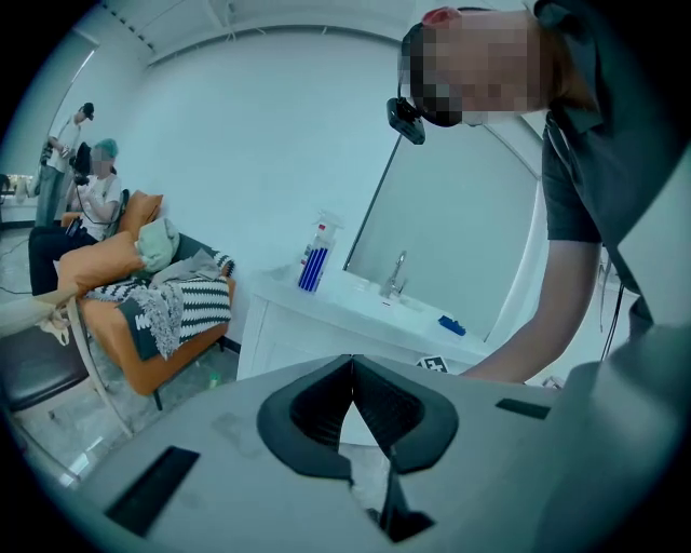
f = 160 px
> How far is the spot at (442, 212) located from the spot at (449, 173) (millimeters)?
320 mm
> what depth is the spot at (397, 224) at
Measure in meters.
1.025 m
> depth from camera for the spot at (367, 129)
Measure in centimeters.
75.5 cm
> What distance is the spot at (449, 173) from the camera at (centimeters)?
96.5 cm
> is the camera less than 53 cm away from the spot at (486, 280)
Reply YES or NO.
NO
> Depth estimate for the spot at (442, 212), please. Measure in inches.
40.0 in
